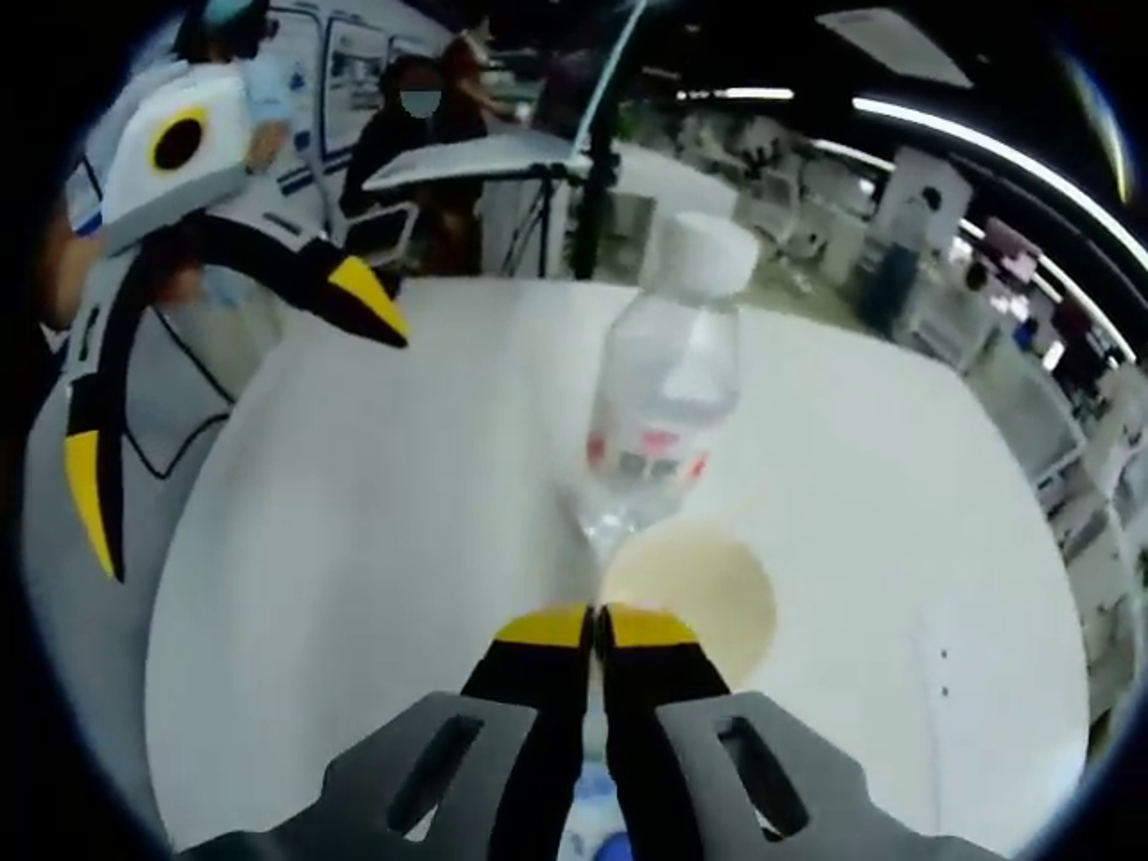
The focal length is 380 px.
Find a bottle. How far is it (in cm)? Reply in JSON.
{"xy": [657, 418], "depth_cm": 13.2}
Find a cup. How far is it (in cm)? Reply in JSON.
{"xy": [698, 596], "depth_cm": 13.1}
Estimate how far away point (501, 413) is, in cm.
27.9
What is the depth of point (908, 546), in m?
0.241
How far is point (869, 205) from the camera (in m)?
3.291
